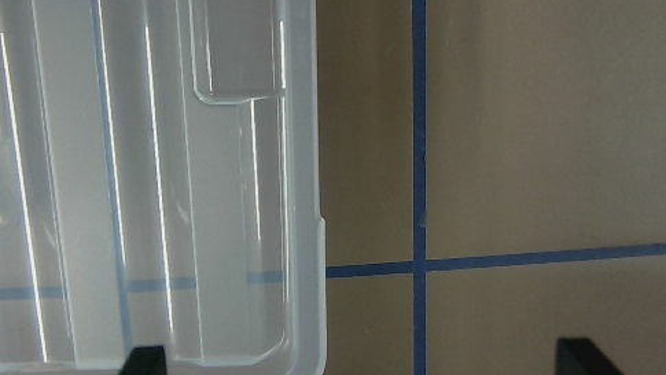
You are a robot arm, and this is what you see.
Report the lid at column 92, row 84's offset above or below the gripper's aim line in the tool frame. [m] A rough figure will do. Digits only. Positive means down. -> -0.05
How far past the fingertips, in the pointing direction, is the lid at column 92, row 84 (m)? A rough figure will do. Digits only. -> 0.31
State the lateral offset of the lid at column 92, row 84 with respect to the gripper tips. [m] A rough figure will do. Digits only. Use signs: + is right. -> -0.17
